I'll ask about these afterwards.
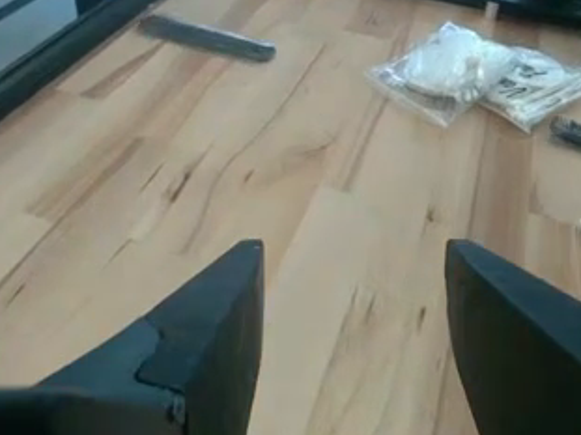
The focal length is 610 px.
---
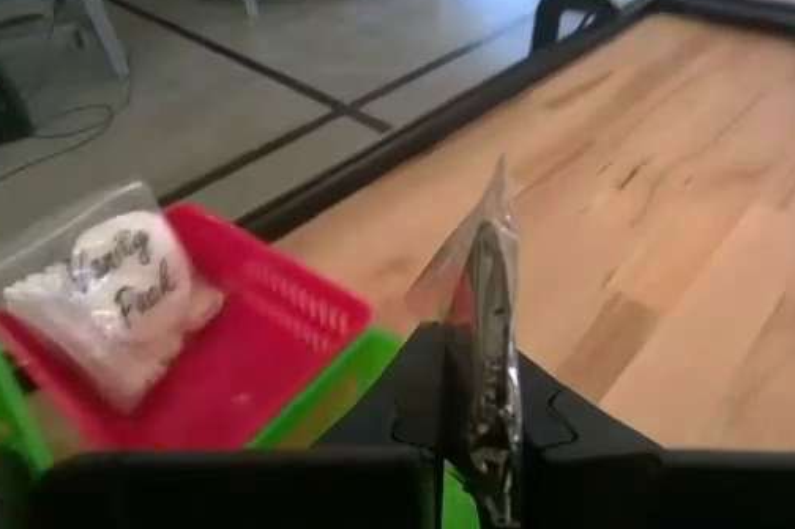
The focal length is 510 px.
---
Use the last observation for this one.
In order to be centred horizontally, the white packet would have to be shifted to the right.
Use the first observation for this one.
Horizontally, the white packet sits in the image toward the right.
